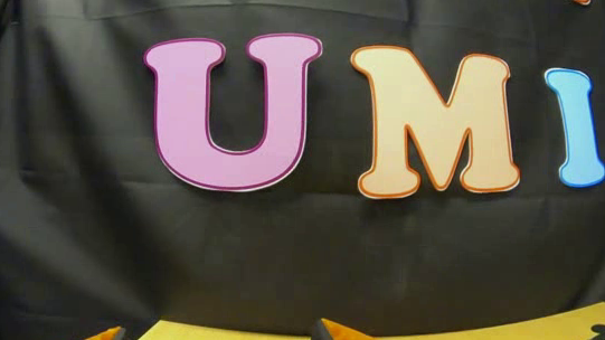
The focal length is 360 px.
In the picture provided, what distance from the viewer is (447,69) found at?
2.038ft

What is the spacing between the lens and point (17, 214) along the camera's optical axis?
530 mm

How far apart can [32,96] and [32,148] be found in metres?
0.12

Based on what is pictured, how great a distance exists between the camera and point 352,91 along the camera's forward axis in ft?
2.00

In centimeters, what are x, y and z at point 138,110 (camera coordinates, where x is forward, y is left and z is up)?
(58.9, 29.3, 12.6)

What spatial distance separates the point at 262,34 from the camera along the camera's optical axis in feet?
1.98

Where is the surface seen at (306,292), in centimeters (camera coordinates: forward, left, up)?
(62.5, -1.6, -25.3)

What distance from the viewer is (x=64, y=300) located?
0.55 m

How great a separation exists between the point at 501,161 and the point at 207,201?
559 millimetres

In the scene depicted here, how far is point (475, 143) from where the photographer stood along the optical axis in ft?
2.03

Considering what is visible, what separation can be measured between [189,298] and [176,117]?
1.271 ft

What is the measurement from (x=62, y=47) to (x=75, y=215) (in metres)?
0.39

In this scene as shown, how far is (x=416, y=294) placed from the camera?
0.63 metres

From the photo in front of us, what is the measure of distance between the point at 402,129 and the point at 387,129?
0.089 ft

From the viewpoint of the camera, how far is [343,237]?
620 millimetres

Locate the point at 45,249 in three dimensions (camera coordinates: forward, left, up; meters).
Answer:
(0.544, 0.487, -0.181)

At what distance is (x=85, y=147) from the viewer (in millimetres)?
578

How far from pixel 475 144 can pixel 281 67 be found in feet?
1.28
